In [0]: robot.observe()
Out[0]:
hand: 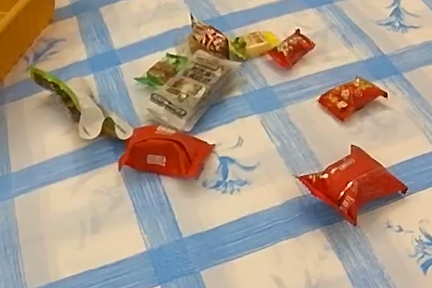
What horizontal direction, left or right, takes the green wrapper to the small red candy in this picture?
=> Right
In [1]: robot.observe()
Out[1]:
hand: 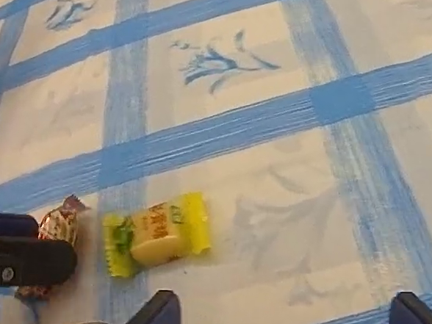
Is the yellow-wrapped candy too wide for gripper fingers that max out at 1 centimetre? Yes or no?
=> Yes
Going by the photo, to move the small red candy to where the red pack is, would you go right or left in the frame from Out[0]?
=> Left
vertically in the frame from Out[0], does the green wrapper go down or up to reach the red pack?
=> Down
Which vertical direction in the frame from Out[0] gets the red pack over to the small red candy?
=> Up
